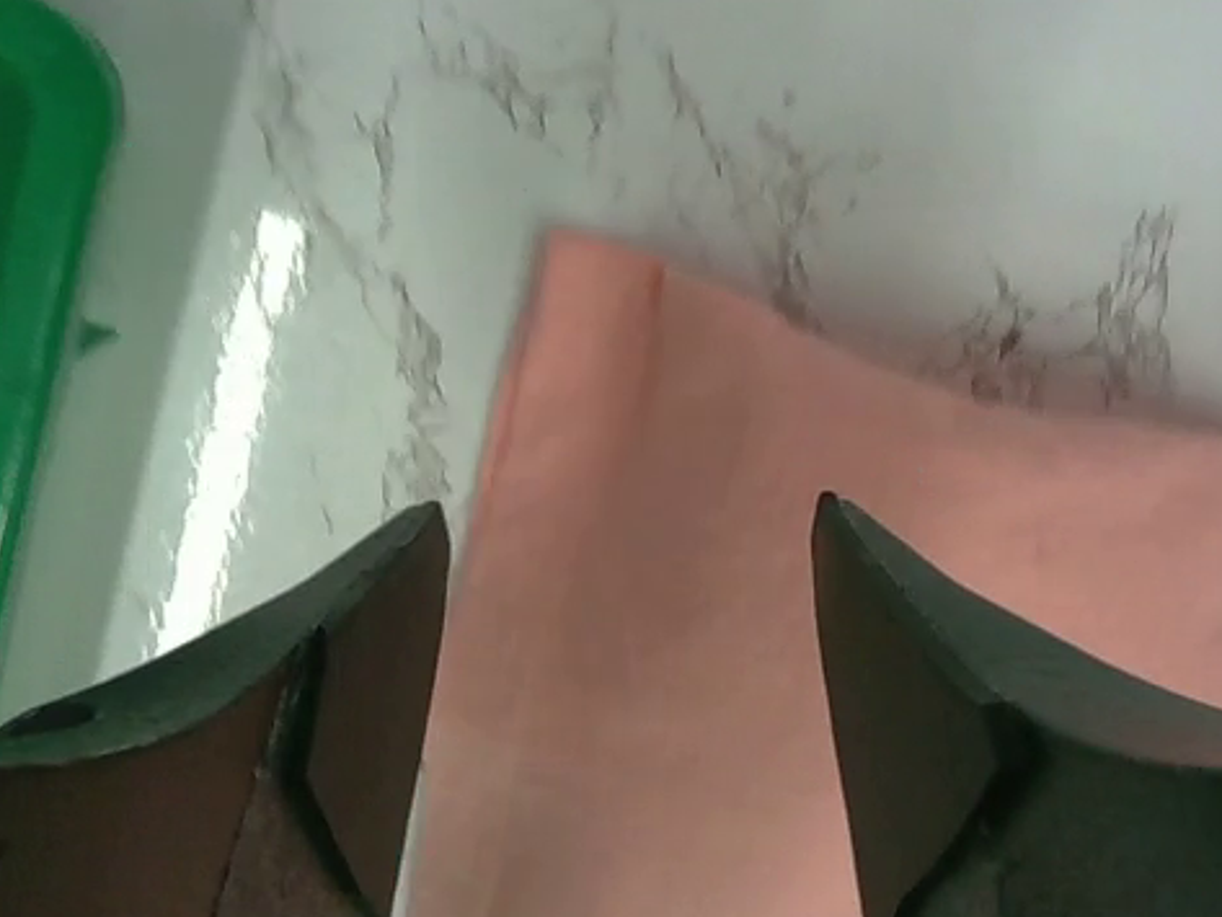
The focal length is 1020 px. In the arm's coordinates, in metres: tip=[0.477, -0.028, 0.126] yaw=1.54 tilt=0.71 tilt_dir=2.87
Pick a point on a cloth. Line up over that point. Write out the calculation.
Cloth: at (636, 853)
Spot straight below the gripper: (548, 392)
Error right in the picture ≈ 0.022 m
Error up in the picture ≈ -0.138 m
Picture right, in the arm's axes = (cos(yaw), sin(yaw)) = (cos(1.54), sin(1.54)) = (0.031, 1.000)
Picture up, in the arm's axes = (-sin(yaw), cos(yaw)) = (-1.000, 0.031)
Move = error right × picture right + error up × picture up = 0.022 × (0.031, 1.000) + (-0.138) × (-1.000, 0.031) = (0.139, 0.018) m
Goal = tip + move = (0.477, -0.028) + (0.139, 0.018) = (0.616, -0.010) m
Distance to move = √(0.139² + 0.018²) = 0.140 m
Lined up before the move (within 0.02 m)? 0.140 ≥ 0.02, so no
